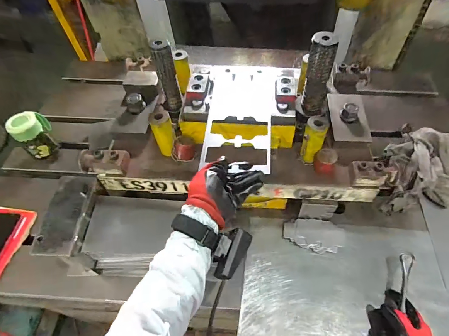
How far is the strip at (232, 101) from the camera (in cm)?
55.3
